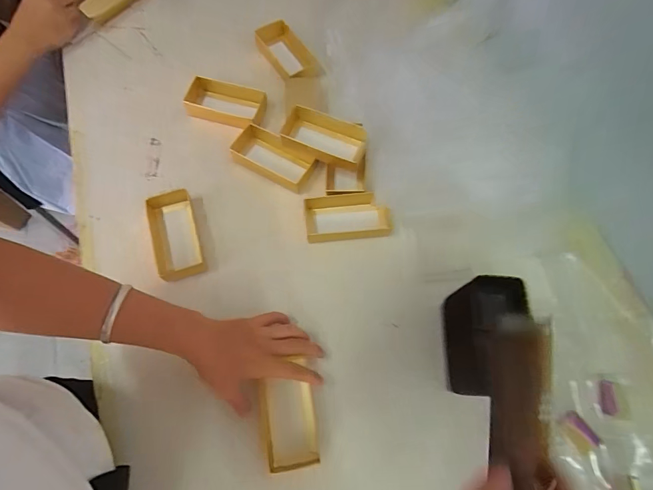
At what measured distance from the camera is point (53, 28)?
2.055ft

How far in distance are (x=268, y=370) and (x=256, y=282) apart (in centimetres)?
13.6

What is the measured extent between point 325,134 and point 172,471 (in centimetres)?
46.4

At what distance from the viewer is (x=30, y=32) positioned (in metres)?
0.62

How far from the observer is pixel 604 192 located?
51.1cm

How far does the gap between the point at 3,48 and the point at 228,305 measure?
572 millimetres

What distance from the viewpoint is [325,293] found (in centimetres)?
51.5

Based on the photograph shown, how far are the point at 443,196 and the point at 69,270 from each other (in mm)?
428

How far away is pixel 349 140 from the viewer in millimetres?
555

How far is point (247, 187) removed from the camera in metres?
0.57

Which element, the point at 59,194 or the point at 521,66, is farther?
the point at 59,194

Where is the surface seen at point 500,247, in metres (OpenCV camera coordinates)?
(0.229, 0.003, 0.506)

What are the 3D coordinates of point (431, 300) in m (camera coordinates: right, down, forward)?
(0.135, 0.071, 0.491)

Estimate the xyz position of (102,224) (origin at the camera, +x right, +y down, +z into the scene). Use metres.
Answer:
(-0.315, -0.030, 0.540)

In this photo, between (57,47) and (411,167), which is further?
(57,47)

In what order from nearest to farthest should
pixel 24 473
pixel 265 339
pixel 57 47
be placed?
pixel 24 473, pixel 265 339, pixel 57 47

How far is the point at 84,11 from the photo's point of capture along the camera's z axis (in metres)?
0.65

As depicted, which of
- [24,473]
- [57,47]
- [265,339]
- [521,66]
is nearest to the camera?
[24,473]

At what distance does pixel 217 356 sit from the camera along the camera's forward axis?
0.39m

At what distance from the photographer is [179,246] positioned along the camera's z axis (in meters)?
0.55

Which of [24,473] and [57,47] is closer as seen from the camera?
[24,473]

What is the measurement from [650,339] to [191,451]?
0.59 m

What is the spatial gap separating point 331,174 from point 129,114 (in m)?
0.34
